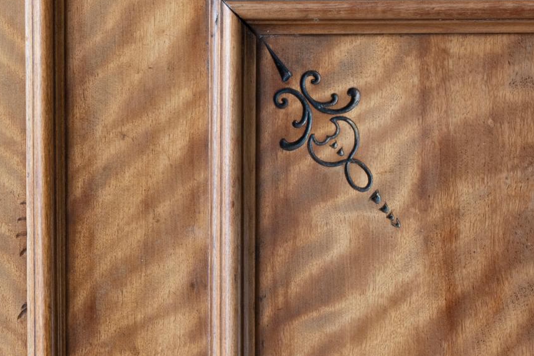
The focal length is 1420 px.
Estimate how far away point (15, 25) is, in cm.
62.9
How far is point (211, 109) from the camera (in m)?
0.628
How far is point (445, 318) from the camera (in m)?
0.631
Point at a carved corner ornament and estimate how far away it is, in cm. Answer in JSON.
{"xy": [336, 135], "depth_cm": 62.9}
